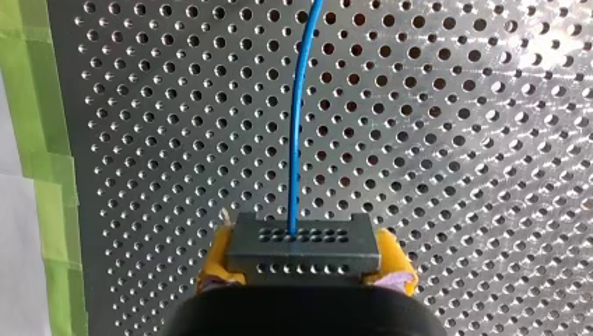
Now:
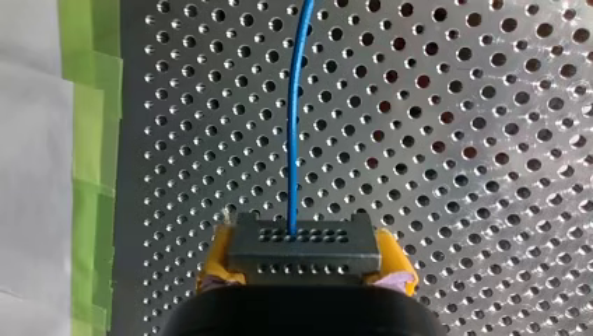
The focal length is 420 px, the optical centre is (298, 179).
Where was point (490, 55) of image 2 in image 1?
[369, 132]
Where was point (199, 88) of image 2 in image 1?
[142, 175]
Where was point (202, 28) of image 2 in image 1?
[137, 128]
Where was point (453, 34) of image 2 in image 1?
[339, 117]
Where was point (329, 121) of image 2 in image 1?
[253, 191]
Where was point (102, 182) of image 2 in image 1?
[69, 259]
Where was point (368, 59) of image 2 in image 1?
[276, 142]
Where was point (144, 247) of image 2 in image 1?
[113, 309]
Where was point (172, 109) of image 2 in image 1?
[122, 193]
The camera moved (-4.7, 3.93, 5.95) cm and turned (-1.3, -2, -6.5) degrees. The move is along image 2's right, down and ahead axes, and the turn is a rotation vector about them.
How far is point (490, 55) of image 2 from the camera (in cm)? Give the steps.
Match in image 1: (369, 132)
Lens distortion: small
Corrected for the turn = (369, 132) rotated by (1.3, 2, 6.5) degrees = (390, 131)
Disparity in x = 390 - 490 = -100 px
Pixels from centre = 390 - 298 = 92 px
Depth = (focal length × move right - pixels from centre × move ahead) / disparity = (420 × (-4.7) - 92 × 5.95) / (-100) = (-1974 - 547.4) / (-100) = -2521.4 / (-100) = 25.2 cm
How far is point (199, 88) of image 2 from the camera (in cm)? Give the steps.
Match in image 1: (142, 175)
Lens distortion: small
Corrected for the turn = (142, 175) rotated by (1.3, 2, 6.5) degrees = (160, 149)
Disparity in y = 149 - 88 = 61 px
Pixels from centre = 149 - 179 = -30 px
Depth = (focal length × move down - pixels from centre × move ahead) / disparity = (420 × 3.93 - (-30) × 5.95) / 61 = (1650.6 - (-178.5)) / 61 = 1829.1 / 61 = 30.0 cm
